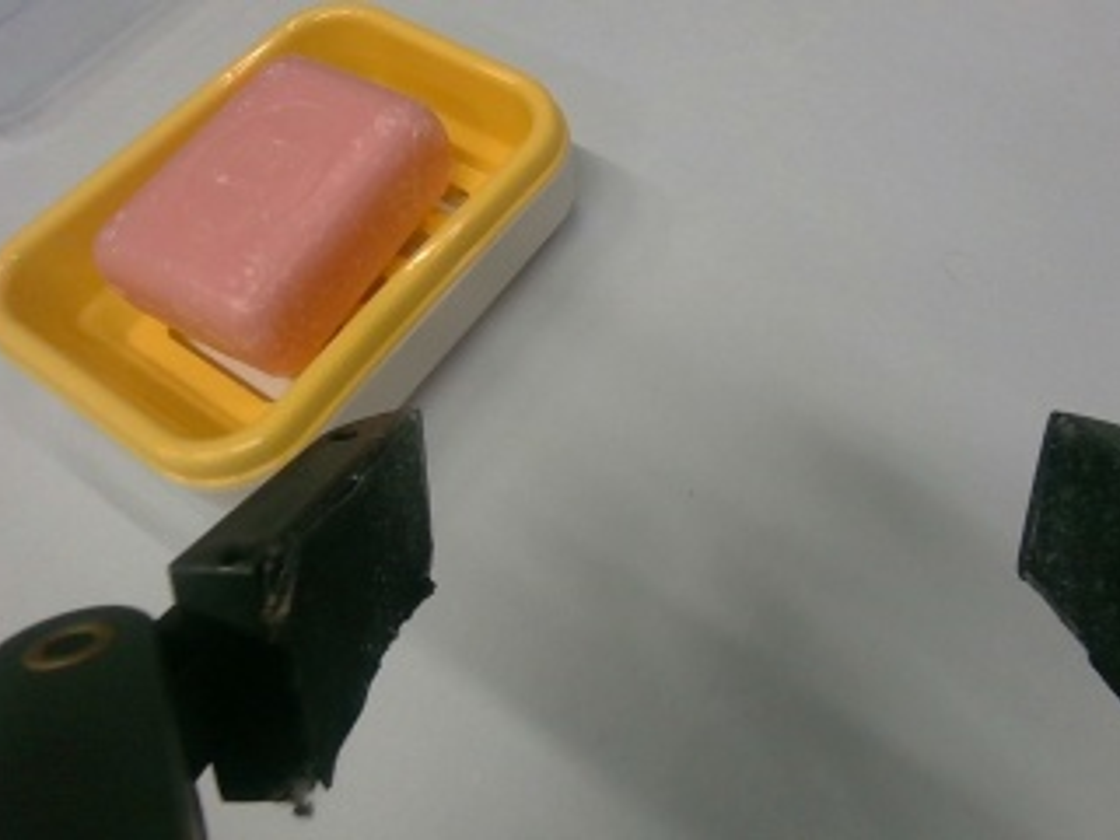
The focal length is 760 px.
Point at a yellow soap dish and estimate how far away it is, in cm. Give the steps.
Position in the image: (519, 183)
Endpoints: (84, 416), (515, 74)
Span in the image = √((515 − 84)² + (416 − 74)²) = 550 px
Actual span ≈ 13.0 cm
Depth = focal length × actual span ÷ span in the image = 760 × 13.0 ÷ 550 = 18.0 cm
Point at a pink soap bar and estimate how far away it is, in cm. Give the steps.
Position in the image: (246, 250)
Endpoints: (173, 328), (399, 94)
Span in the image = √((399 − 173)² + (328 − 94)²) = 325 px
Actual span ≈ 7.8 cm
Depth = focal length × actual span ÷ span in the image = 760 × 7.8 ÷ 325 = 18.2 cm
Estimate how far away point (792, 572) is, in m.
0.181
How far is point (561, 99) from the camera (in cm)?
24.8
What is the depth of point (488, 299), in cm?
19.5
